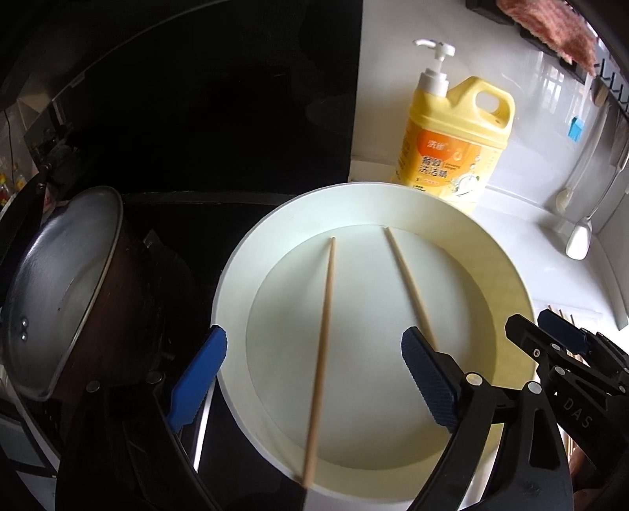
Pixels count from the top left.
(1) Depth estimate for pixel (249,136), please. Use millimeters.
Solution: 266
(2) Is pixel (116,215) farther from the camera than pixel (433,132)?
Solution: no
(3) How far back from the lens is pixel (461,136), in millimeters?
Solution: 210
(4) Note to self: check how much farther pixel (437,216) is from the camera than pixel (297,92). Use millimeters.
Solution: 34
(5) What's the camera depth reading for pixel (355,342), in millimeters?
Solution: 204
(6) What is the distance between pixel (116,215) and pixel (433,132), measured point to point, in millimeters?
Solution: 306
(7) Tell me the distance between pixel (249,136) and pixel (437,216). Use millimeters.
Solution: 247
